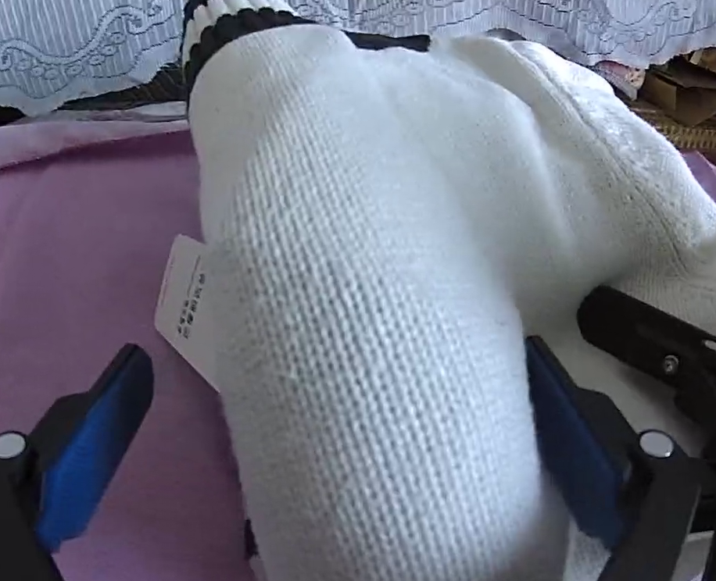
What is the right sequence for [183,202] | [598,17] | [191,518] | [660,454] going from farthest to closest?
[598,17]
[183,202]
[191,518]
[660,454]

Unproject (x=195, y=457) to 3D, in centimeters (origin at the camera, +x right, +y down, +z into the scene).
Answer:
(-5.8, 6.3, 16.2)

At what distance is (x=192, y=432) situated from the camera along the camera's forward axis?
168 mm

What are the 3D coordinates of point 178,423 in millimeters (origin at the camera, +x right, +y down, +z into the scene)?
(-66, 52, 168)

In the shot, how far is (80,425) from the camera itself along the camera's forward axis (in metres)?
0.078

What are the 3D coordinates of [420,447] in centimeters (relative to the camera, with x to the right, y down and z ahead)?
(1.0, 2.5, 7.3)

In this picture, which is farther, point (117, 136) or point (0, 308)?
point (117, 136)

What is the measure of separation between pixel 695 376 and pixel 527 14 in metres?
0.309

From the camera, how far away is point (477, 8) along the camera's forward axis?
30.4cm

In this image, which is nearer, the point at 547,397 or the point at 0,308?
the point at 547,397

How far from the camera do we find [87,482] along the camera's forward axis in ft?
0.249

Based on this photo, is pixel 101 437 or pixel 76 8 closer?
pixel 101 437

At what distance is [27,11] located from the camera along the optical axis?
24.6cm

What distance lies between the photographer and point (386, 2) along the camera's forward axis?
11.92 inches

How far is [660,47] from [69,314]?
1.516ft

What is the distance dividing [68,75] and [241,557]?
1.127 feet

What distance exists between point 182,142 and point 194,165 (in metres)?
0.021

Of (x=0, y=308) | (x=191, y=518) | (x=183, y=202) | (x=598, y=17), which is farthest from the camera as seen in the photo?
(x=598, y=17)

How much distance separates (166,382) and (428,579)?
14.0 centimetres

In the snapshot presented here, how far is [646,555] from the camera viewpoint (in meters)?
0.052

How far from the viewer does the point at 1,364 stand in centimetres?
15.4

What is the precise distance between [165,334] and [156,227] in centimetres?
6.1

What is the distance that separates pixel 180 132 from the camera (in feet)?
0.846
